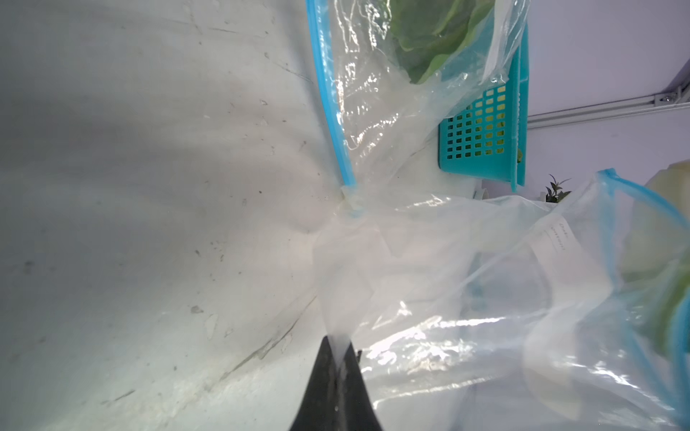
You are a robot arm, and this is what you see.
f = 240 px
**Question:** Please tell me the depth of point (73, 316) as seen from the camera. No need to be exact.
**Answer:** about 8 cm

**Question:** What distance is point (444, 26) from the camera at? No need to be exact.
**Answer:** about 18 cm

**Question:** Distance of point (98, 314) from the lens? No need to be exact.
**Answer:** about 9 cm

